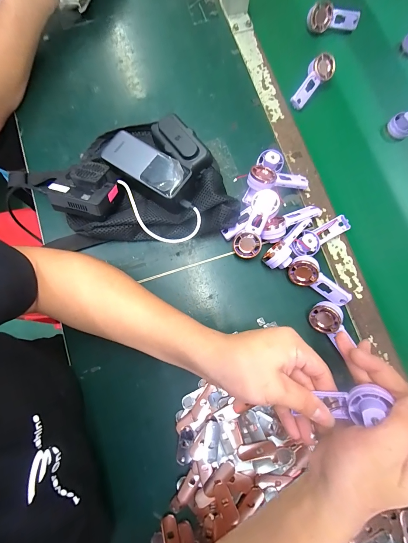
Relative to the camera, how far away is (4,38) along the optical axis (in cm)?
37.7

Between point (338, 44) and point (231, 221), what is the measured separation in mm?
434

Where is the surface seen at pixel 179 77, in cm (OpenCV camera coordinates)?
(-4.2, -33.5, 43.6)

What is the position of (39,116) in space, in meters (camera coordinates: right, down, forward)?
(-0.266, -0.251, 0.408)

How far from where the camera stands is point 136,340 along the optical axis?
28.5 cm

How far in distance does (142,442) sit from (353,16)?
779mm

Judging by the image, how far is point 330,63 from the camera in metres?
0.424

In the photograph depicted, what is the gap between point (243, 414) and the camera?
1.112 ft

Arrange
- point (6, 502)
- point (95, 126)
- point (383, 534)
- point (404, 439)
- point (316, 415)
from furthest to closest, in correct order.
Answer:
point (95, 126)
point (383, 534)
point (316, 415)
point (404, 439)
point (6, 502)

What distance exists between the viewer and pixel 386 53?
476 mm

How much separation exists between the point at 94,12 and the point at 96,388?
2.109 feet

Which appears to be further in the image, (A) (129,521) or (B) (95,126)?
(B) (95,126)

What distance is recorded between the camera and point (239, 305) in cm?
37.6

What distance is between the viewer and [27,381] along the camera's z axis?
0.805ft

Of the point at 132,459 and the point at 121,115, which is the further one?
the point at 121,115

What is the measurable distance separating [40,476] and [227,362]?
7.11 inches

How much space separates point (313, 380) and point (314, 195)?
282 millimetres

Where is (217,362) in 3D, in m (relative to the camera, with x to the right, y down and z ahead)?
(0.013, 0.089, 0.246)

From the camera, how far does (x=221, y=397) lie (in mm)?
339

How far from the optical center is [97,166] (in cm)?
35.3

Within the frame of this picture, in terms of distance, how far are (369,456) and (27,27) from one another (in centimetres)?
70.3

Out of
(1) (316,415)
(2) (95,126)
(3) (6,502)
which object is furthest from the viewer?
(2) (95,126)

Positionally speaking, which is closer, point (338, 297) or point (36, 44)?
point (338, 297)
